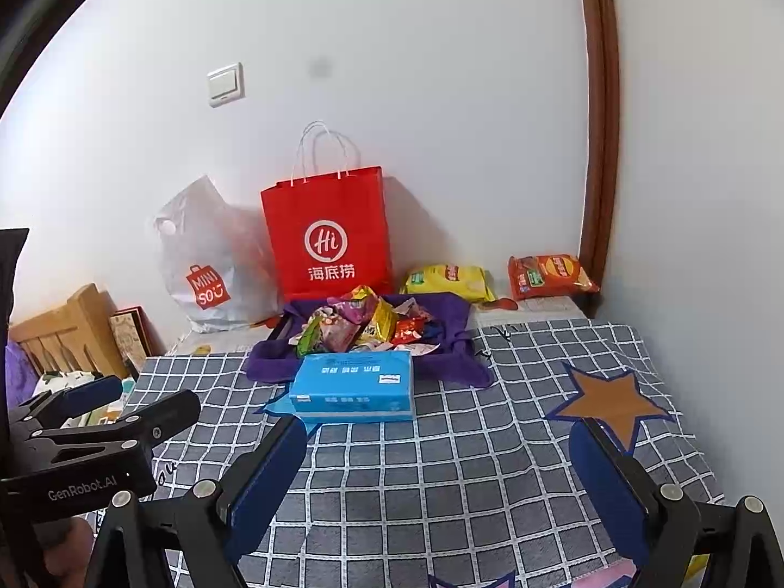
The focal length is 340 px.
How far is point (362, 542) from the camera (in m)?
0.28
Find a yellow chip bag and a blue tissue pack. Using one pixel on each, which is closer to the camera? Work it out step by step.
Yellow chip bag: at (466, 281), depth ~ 69.1 cm
Blue tissue pack: at (357, 387), depth ~ 39.8 cm
Compare the depths: 39.8 < 69.1
Closer: blue tissue pack
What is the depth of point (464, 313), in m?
0.60
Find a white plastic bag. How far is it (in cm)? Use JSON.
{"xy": [215, 254], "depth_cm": 53.1}
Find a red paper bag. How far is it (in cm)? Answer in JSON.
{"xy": [327, 222], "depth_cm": 57.5}
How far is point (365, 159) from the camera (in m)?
0.61
